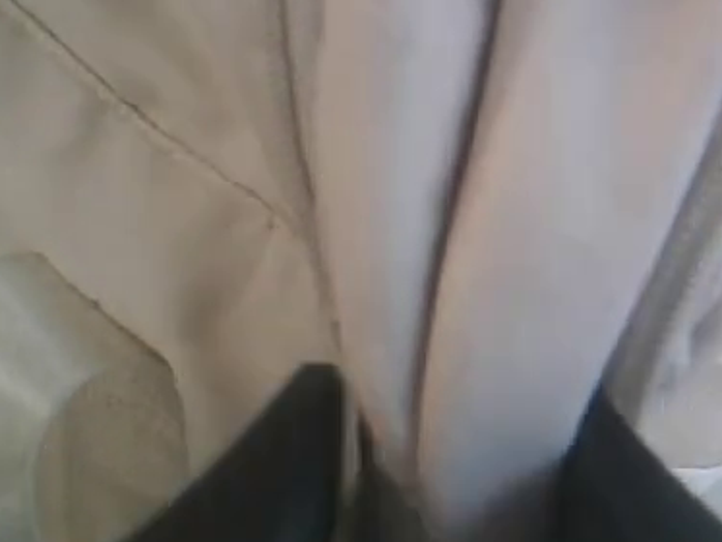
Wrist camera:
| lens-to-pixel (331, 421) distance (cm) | 10.7 |
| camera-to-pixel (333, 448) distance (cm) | 10.9 |
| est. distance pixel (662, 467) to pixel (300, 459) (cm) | 3.5 |
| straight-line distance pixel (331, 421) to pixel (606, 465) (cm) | 3.0 |
